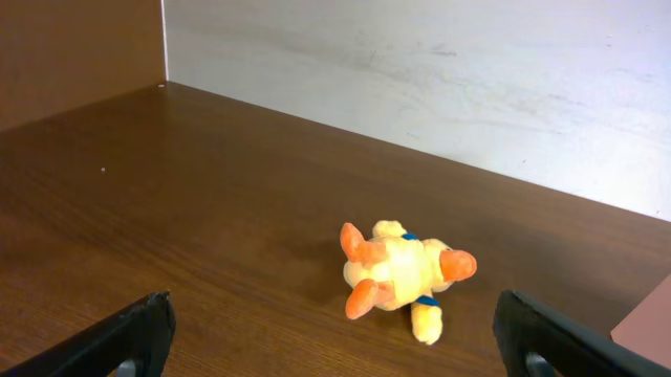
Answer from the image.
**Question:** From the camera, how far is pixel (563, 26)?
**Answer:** Its depth is about 47.4 centimetres.

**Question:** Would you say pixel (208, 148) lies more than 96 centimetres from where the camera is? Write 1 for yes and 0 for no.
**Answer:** 0

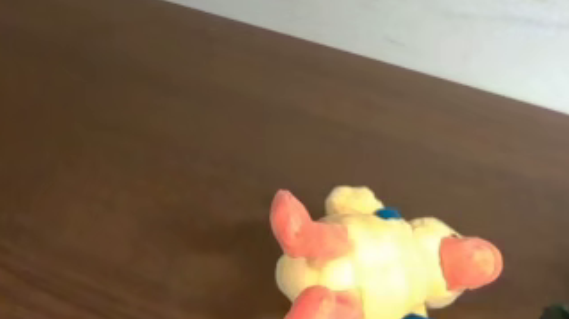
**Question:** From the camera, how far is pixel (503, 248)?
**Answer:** Its depth is about 40.2 centimetres.

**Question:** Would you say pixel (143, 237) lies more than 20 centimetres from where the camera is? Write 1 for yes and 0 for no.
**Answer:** 1

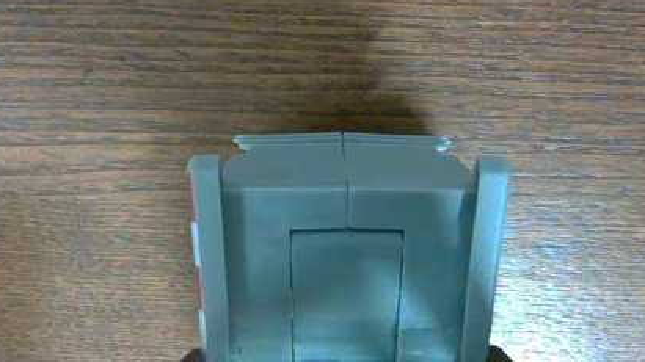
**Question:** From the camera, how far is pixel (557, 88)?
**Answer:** Its depth is about 13.4 centimetres.

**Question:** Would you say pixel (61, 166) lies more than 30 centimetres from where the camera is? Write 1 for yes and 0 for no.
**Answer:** 0

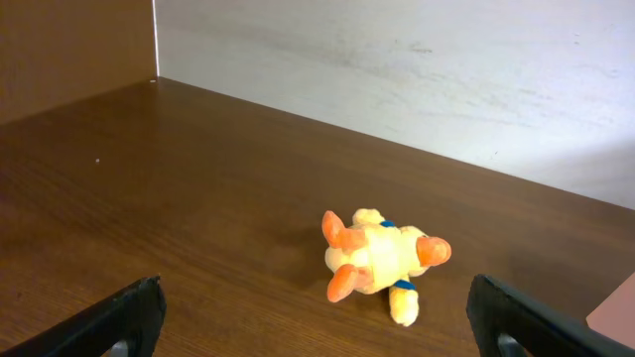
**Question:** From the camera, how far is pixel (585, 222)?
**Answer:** Its depth is about 48.5 centimetres.

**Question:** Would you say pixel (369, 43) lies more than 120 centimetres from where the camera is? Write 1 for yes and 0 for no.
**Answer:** 0

